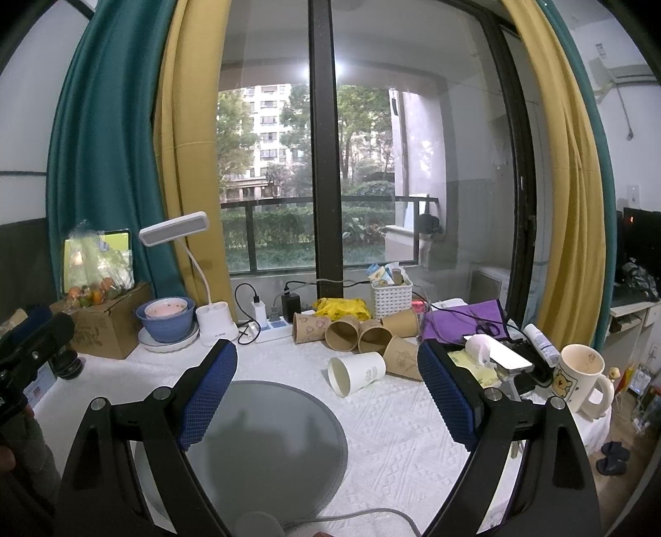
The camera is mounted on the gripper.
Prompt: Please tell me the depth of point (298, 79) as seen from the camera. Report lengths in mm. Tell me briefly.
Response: That's 628 mm.

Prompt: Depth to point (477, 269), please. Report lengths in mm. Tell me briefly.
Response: The depth is 893 mm.

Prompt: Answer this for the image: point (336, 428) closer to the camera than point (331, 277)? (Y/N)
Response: Y

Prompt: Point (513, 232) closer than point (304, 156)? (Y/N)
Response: N

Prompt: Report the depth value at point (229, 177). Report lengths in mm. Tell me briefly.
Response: Somewhere near 666 mm.

